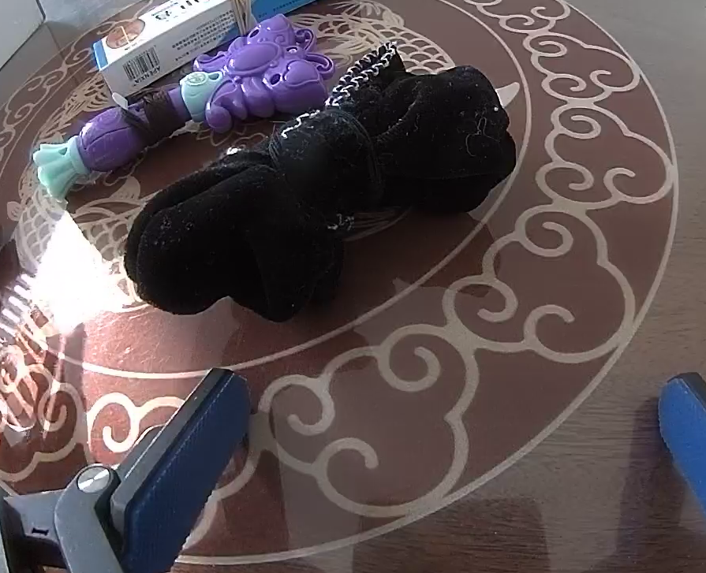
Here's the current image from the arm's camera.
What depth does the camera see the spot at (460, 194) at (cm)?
12.3cm.
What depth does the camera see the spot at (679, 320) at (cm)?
11.2cm.
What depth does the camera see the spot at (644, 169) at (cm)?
13.9cm.
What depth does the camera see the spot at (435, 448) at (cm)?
11.0cm.
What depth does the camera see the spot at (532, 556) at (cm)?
9.2cm.
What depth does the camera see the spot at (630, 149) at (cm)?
14.4cm.
